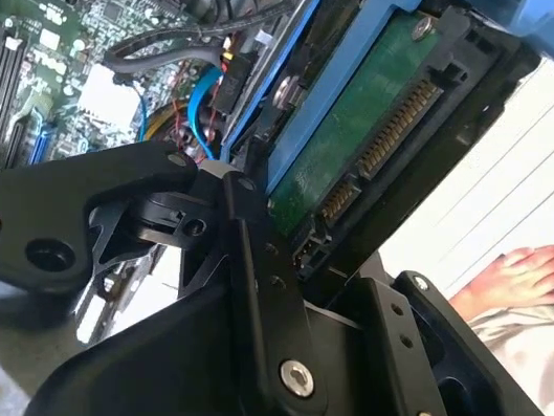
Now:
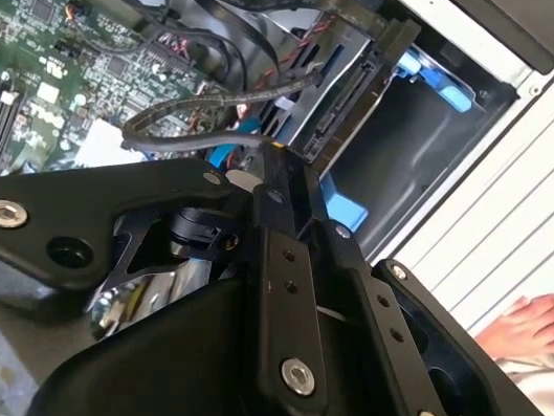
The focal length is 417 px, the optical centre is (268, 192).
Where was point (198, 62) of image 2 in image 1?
[188, 6]
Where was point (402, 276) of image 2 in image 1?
on the gripper
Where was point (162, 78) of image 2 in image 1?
[155, 22]
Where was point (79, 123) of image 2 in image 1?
[79, 68]
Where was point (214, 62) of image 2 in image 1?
[204, 6]
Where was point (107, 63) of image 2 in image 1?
[102, 8]
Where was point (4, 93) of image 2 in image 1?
[9, 39]
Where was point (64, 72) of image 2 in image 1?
[63, 19]
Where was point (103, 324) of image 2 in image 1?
hidden
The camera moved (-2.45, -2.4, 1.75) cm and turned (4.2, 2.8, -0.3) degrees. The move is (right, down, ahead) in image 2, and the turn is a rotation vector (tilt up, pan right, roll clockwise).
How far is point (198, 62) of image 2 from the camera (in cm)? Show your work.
Match in image 1: (188, 6)
Lens distortion: small
With the camera's turn undone = (188, 6) rotated by (-4.2, -2.8, 0.3) degrees = (170, 39)
Parallax in x = 170 - 198 = -28 px
Pixels from centre = 170 - 268 = -98 px
Depth = (focal length × move right - pixels from centre × move ahead) / parallax = (417 × (-2.45) - (-98) × 1.75) / (-28) = (-1021.65 - (-171.5)) / (-28) = -850.15 / (-28) = 30.4 cm
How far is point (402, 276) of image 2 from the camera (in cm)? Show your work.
Match in image 1: it moves with the camera, so can't triangulate
Depth by eye ≈ 11.7 cm
